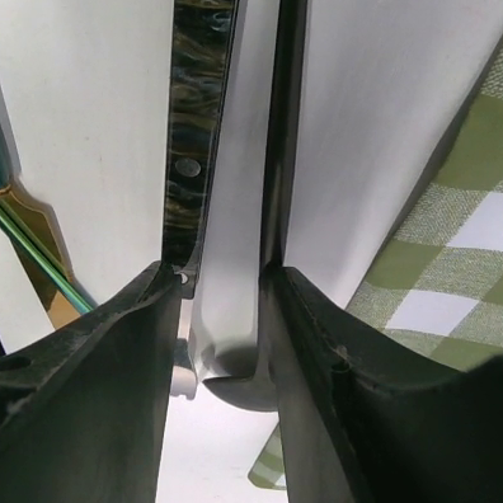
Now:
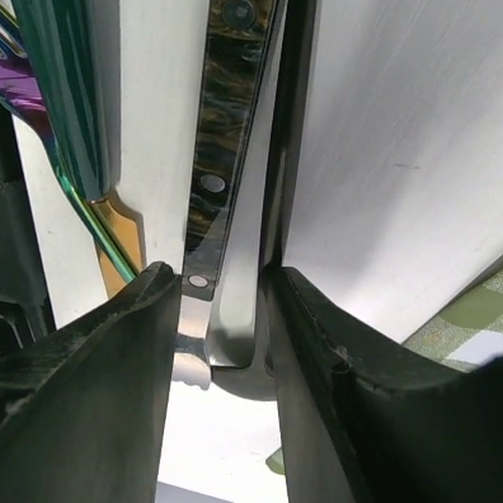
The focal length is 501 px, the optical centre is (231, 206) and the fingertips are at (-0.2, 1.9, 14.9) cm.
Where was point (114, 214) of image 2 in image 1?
[22, 207]
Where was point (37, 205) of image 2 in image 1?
out of view
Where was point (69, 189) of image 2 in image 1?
out of view
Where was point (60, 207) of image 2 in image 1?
out of view
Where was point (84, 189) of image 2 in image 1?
out of view
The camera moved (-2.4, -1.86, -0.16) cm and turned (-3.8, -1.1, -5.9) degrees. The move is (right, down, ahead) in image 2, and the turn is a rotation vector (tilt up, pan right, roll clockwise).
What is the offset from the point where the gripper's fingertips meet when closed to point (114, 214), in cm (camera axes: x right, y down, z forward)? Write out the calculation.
In image 1: (22, 207)
Lens distortion: small
Without the rotation = (22, 207) rotated by (3.8, 1.1, 5.9) degrees = (35, 153)
Parallax in x = 35 - 114 = -79 px
Pixels from centre = 35 - 231 = -196 px
Depth = (focal length * move right - pixels from centre * move ahead) / parallax = (501 * (-2.4) - (-196) * (-0.16)) / (-79) = (-1202.4 - 31.36) / (-79) = -1233.76 / (-79) = 15.6 cm
Right of the camera = (x - centre x) * depth / focal length = (114 - 231) * 15.6 / 501 = -3.6 cm
Down from the camera = (y - centre y) * depth / focal length = (214 - 206) * 15.6 / 501 = 0.2 cm
From the fingertips = (right, down, depth) - fingertips = (-3.6, 0.2, 15.6) - (-0.2, 1.9, 14.9) = (-3.4, -1.7, 0.7) cm
Would the fingertips close on that exact spot? no
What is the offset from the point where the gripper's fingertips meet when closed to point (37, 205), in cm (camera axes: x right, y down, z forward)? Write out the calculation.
In image 1: out of view, so can't triangulate
Estimated depth ~ 16.8 cm
Right of the camera = (x - centre x) * depth / focal length = (37 - 231) * 16.8 / 501 = -6.5 cm
Down from the camera = (y - centre y) * depth / focal length = (205 - 206) * 16.8 / 501 = 0.0 cm
From the fingertips = (right, down, depth) - fingertips = (-6.5, 0.0, 16.8) - (-0.2, 1.9, 14.9) = (-6.3, -1.9, 1.9) cm
Would the fingertips close on that exact spot? no
